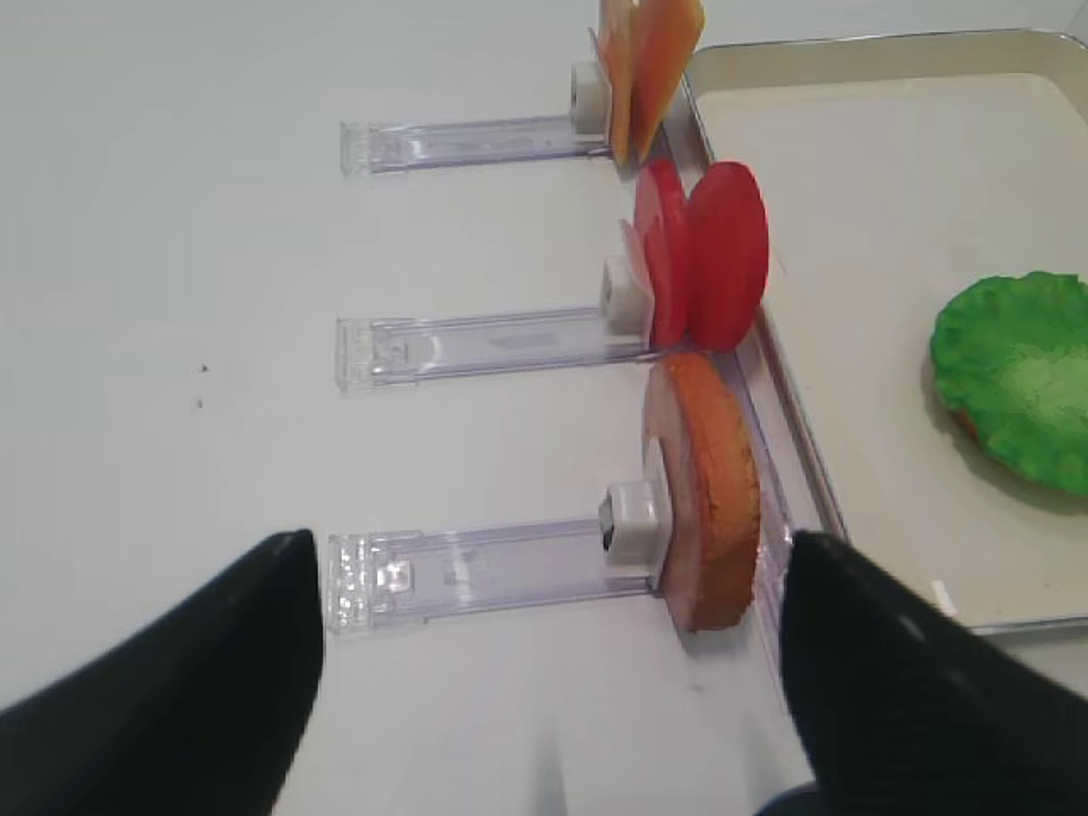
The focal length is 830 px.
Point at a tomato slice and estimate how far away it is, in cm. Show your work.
Location: (663, 230)
Edge pixels: (654, 162), (676, 341)
Size in the image = √((676 − 654)² + (341 − 162)²) = 180 px
Physical size ≈ 7.8 cm
Distance from the camera = focal length × physical size / size in the image = 830 × 7.8 / 180 = 36.0 cm
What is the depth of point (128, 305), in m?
0.412
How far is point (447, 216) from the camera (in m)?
0.451
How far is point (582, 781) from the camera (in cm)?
28.8
